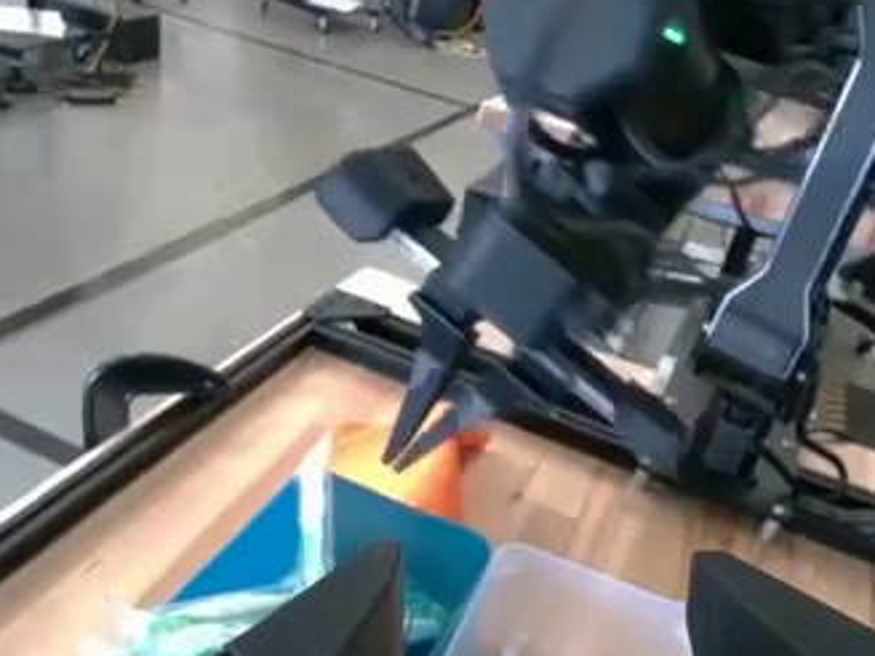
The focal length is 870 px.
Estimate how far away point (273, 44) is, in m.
5.25
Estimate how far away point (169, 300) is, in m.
2.55
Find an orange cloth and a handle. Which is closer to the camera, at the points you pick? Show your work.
Orange cloth: at (438, 492), depth ~ 55.5 cm
Handle: at (148, 374), depth ~ 62.0 cm
Depths: 55.5 < 62.0
Closer to the camera: orange cloth
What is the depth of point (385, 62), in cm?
536.5
